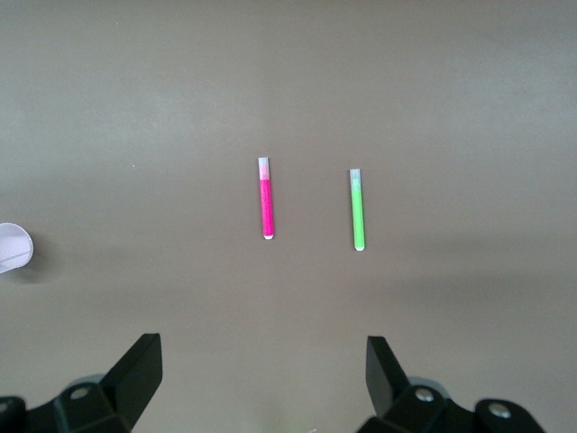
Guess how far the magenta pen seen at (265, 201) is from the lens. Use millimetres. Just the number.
574
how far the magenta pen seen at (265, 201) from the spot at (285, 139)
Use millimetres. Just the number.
105
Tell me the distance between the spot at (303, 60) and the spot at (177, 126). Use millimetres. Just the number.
227
